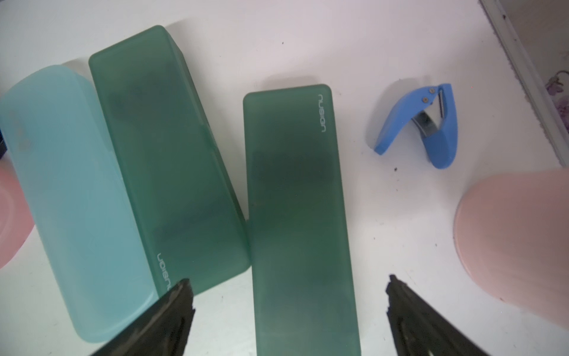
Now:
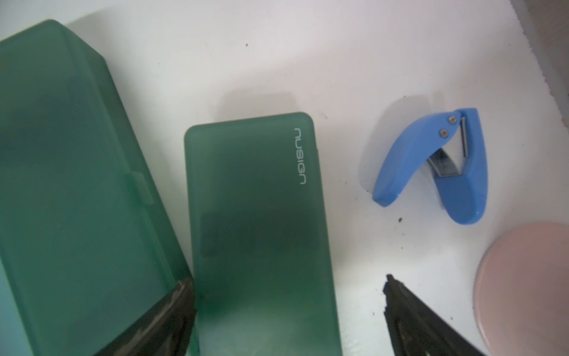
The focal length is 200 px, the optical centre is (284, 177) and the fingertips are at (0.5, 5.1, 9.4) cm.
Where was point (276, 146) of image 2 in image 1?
[305, 107]
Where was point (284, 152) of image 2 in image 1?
[311, 112]
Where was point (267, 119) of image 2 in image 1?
[299, 88]
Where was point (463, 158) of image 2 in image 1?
[441, 119]
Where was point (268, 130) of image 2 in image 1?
[300, 96]
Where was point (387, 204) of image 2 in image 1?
[383, 152]
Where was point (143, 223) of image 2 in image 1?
[213, 158]
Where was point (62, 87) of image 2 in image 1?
[162, 69]
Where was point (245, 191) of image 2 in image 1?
[283, 137]
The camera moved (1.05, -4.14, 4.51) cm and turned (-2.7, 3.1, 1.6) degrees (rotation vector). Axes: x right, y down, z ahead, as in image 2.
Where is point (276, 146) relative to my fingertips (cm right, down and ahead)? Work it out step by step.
In image 1: (305, 107)
Lens distortion: small, but non-square pixels can throw off triangulation
Estimated depth ~ 10.5 cm
Right of the camera = (x - centre x) * depth / focal length = (276 - 284) * 10.5 / 200 = -0.4 cm
Down from the camera = (y - centre y) * depth / focal length = (146 - 177) * 10.5 / 200 = -1.6 cm
From the fingertips = (right, down, depth) - fingertips = (-0.4, -1.6, 10.5) - (0.5, 5.1, 9.4) = (-0.9, -6.7, 1.1) cm
Between the fingers? no
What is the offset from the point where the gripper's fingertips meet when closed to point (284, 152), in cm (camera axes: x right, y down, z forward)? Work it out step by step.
In image 1: (311, 112)
Lens distortion: small, but non-square pixels can throw off triangulation
Estimated depth ~ 10.5 cm
Right of the camera = (x - centre x) * depth / focal length = (284 - 284) * 10.5 / 200 = 0.0 cm
Down from the camera = (y - centre y) * depth / focal length = (152 - 177) * 10.5 / 200 = -1.3 cm
From the fingertips = (right, down, depth) - fingertips = (0.0, -1.3, 10.5) - (0.5, 5.1, 9.4) = (-0.5, -6.4, 1.1) cm
Between the fingers? no
